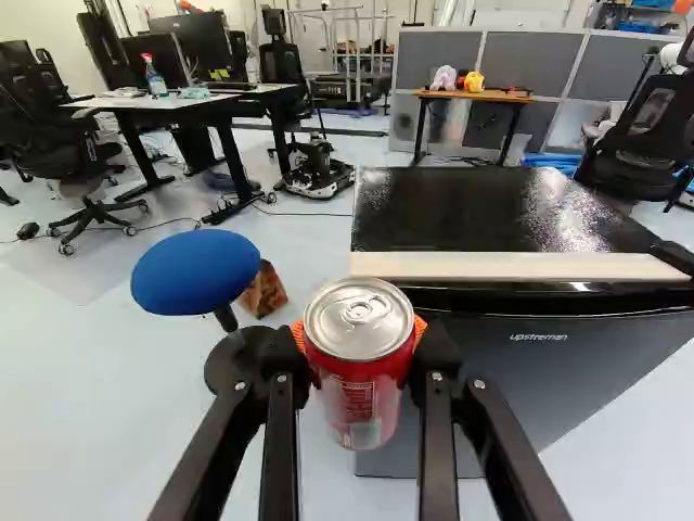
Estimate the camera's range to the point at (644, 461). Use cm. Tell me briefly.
The point at (644, 461) lies at roughly 81.6cm from the camera.
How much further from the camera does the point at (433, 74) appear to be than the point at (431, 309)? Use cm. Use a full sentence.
The distance from the camera to the point at (433, 74) exceeds that to the point at (431, 309) by 239.4cm.
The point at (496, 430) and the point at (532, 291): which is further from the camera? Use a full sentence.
Between the point at (532, 291) and the point at (496, 430), the one that lies farther from the camera is the point at (532, 291).
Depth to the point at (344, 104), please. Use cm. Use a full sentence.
The point at (344, 104) has a depth from the camera of 508.5cm.
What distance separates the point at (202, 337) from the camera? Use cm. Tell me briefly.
The camera is separated from the point at (202, 337) by 121.1cm.
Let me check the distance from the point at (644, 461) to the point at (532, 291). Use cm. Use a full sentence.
A string stretched from the point at (644, 461) to the point at (532, 291) would measure 110.3cm.
